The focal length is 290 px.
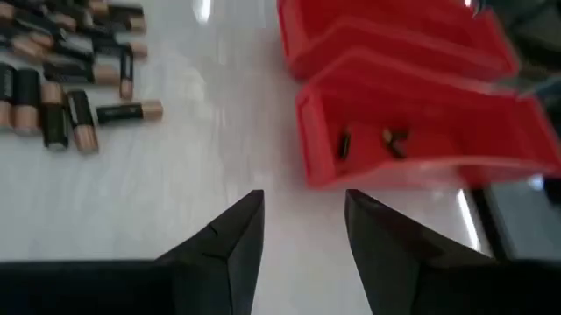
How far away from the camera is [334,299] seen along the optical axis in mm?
250

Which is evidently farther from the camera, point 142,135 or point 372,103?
point 372,103

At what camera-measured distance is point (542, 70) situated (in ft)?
10.103

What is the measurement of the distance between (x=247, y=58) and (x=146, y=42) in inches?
3.99

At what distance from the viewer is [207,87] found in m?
0.276

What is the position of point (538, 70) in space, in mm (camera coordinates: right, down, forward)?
(2804, -916, 3036)

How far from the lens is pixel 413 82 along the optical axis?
0.271 meters

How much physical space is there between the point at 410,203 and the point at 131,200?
0.296 m

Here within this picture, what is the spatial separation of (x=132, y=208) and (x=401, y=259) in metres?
0.199

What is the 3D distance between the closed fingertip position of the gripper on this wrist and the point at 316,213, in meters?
0.173

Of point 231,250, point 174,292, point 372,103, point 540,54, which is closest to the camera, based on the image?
point 174,292

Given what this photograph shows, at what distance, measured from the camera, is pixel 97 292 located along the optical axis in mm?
35

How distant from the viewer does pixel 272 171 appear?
272mm

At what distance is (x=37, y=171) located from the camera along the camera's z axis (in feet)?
0.638

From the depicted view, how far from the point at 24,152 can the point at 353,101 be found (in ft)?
0.902

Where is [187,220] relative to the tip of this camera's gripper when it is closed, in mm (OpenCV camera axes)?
(-82, 33, 114)

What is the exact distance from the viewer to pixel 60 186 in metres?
0.197

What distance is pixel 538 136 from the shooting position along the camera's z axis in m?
0.333

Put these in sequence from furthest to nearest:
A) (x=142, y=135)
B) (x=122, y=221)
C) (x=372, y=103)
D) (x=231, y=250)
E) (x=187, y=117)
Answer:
(x=372, y=103) > (x=187, y=117) > (x=142, y=135) > (x=122, y=221) > (x=231, y=250)

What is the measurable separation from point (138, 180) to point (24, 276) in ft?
0.660

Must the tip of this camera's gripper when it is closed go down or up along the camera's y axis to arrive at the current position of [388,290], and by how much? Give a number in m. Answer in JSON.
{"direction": "down", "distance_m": 0.017}

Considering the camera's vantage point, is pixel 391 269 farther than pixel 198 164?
No

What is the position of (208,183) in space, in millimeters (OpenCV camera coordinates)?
(-60, 24, 242)

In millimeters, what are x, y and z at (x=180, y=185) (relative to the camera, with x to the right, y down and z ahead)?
(-80, 24, 231)

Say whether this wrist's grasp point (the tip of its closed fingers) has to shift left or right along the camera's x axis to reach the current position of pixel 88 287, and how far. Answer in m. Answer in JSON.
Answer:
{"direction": "left", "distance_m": 0.034}

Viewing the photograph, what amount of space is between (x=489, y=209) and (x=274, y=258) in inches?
12.56

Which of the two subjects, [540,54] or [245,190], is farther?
[540,54]
